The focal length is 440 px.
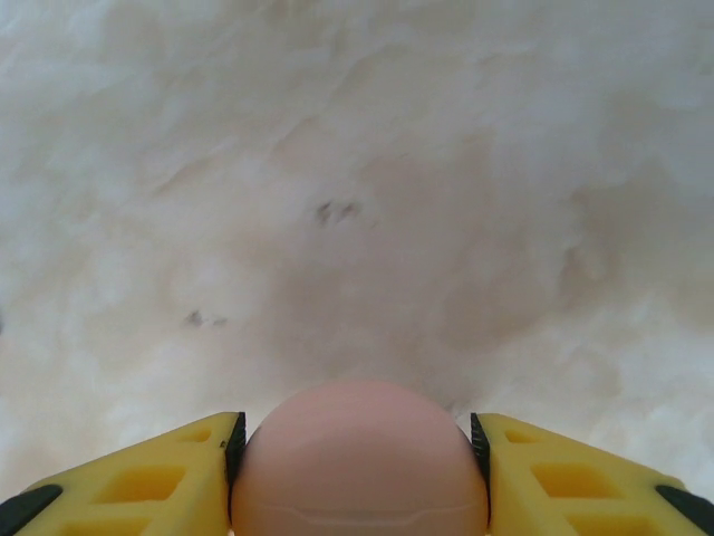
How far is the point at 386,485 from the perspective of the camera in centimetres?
7.7

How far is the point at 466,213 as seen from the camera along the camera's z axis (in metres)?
0.13

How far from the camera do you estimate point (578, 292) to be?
0.13 m

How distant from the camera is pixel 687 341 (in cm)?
12.7

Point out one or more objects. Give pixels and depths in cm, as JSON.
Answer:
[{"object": "round pink case", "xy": [359, 448], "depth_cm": 7.8}]

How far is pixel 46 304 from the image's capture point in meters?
0.14

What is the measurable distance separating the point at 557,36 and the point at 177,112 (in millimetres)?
122

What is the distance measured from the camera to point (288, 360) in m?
0.14

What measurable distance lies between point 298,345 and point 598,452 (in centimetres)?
8.7

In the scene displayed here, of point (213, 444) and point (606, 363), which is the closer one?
point (213, 444)

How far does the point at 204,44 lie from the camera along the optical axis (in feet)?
0.47

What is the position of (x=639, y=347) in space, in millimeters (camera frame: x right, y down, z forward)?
(83, 22, 128)

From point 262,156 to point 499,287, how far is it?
0.275 ft

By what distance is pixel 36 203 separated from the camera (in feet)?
0.47

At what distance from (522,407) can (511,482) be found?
0.225ft

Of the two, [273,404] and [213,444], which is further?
[273,404]

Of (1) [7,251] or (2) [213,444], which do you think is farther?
(1) [7,251]

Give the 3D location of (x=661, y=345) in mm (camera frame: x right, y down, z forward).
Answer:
(89, 21, 127)
